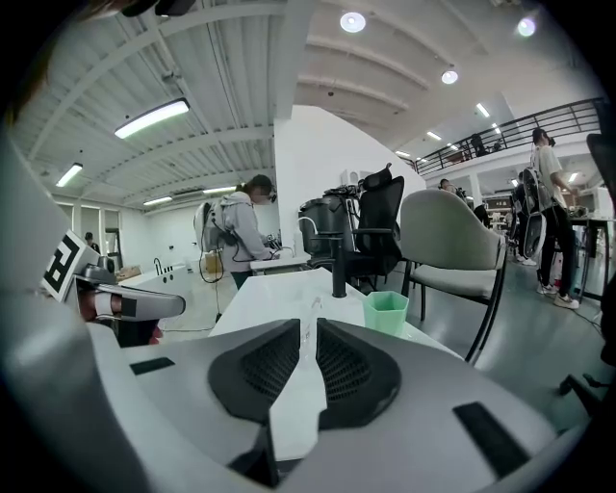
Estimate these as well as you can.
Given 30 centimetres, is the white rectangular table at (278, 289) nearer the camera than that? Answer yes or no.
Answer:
no
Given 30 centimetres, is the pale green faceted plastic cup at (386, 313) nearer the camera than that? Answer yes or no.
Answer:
yes
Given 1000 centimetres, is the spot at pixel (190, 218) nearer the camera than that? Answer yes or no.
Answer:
yes
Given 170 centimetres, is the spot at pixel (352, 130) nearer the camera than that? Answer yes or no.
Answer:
no
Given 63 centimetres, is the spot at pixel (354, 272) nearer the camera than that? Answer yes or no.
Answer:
no
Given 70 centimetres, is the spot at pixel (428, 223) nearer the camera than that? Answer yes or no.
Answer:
yes
